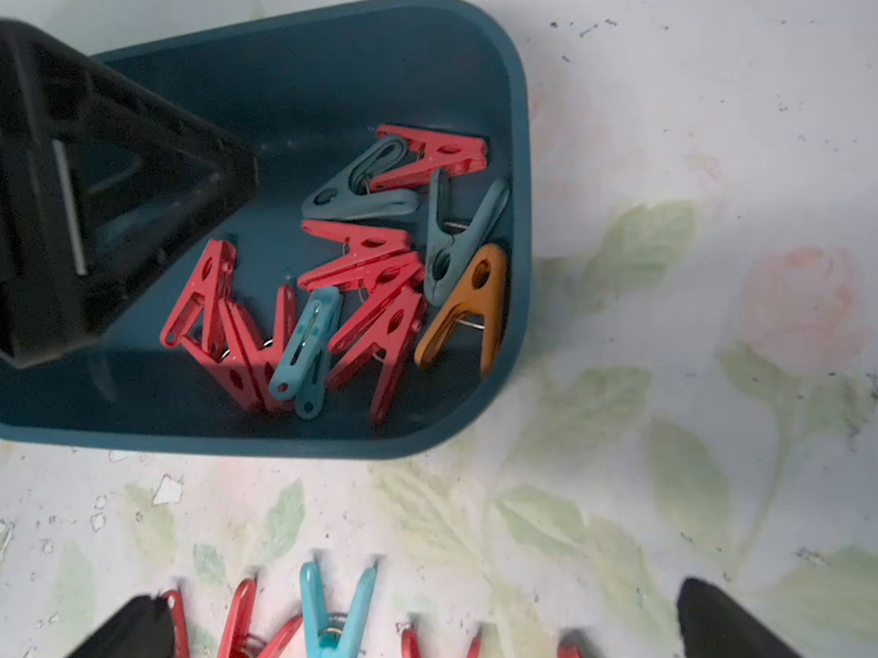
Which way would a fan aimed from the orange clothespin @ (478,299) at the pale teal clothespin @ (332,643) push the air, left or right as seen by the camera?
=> left
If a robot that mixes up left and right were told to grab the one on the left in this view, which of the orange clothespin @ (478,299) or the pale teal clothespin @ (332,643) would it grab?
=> the orange clothespin
